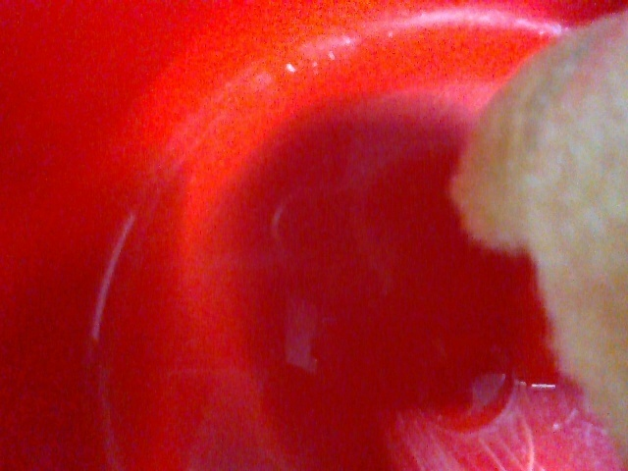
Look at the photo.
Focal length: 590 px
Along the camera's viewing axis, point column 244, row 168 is 108 mm out.
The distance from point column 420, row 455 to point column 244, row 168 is 59 mm.
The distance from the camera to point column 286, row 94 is 107 mm.
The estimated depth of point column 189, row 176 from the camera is 108 mm.
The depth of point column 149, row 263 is 108 mm.
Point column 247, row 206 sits 108 mm from the camera.
